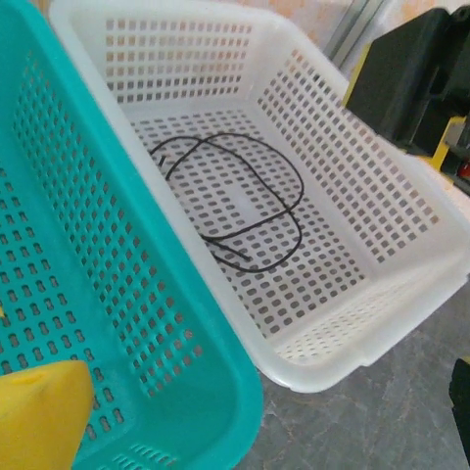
alignment offset from the gripper's centerline to the white basket at (202, 69): left by 2.9 inches and up by 2.1 inches
TCP to the teal basket at (69, 240) along tool axis: 7.3 inches
the teal basket at (69, 240) L/R of the fingertips: left
the white basket at (202, 69) range from camera: 16.4 inches
